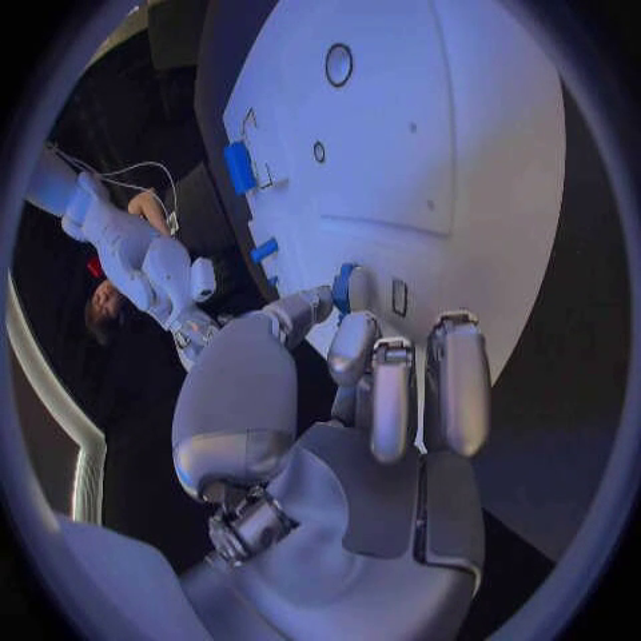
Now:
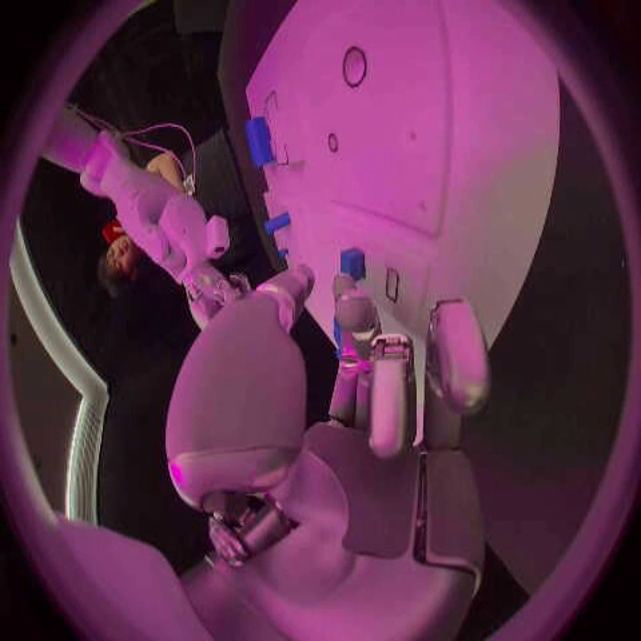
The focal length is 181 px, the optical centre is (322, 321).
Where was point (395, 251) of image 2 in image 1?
[401, 261]
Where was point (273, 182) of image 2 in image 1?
[256, 208]
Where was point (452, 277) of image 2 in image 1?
[467, 278]
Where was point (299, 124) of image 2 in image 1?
[280, 140]
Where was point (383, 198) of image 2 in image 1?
[383, 203]
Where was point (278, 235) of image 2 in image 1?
[266, 263]
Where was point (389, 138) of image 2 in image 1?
[384, 135]
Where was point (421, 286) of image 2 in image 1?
[432, 294]
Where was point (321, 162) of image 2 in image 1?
[307, 176]
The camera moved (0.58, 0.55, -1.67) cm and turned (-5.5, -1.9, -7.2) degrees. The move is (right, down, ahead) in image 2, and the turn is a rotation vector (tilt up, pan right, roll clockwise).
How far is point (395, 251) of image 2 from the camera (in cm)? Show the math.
Same point in image 1: (401, 261)
Lens distortion: too large to triangulate
Estimated depth: about 12.0 cm
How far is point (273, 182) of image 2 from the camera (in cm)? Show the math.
Same point in image 1: (256, 208)
Lens distortion: too large to triangulate
Estimated depth: about 25.6 cm
